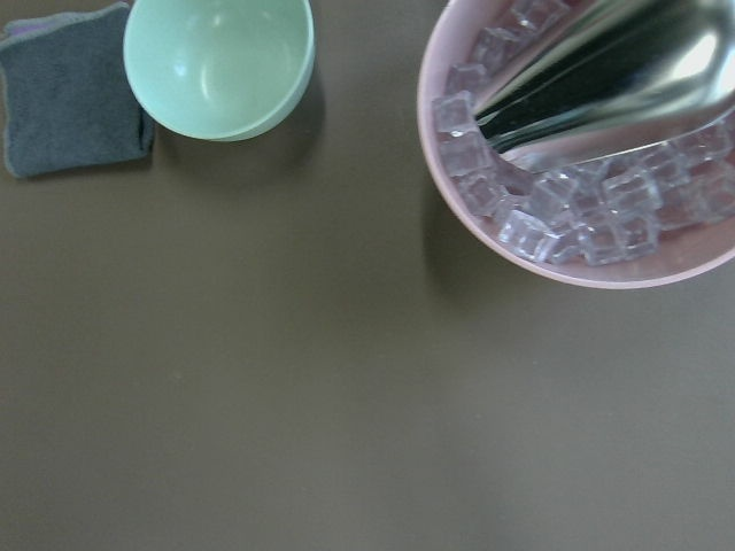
lens-to-point (170, 393) distance = 41 cm
point (356, 204) observed depth = 39 cm
point (455, 525) distance from point (307, 191) = 26 cm
camera depth of point (296, 514) = 39 cm
estimated depth of point (389, 397) = 38 cm
Euclidean point (457, 374)–point (170, 393) = 22 cm
point (356, 204) distance from point (296, 514) = 23 cm
